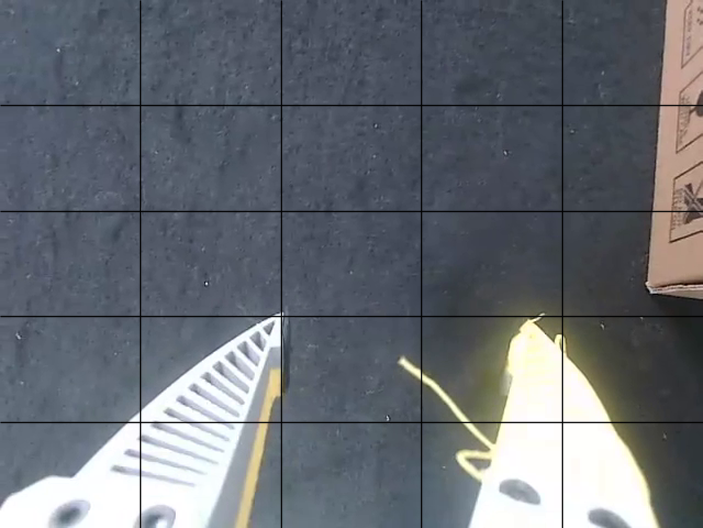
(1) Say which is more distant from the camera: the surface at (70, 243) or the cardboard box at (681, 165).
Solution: The surface at (70, 243)
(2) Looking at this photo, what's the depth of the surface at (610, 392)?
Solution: Around 17.4 centimetres
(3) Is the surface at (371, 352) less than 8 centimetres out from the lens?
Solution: No
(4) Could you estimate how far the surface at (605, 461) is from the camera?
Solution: Around 8.2 centimetres
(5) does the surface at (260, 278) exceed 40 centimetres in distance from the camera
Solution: No
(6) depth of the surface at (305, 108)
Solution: Around 20.1 centimetres
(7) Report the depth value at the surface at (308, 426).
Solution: Around 18.6 centimetres
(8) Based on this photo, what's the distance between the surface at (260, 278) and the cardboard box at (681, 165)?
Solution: Around 15.1 centimetres
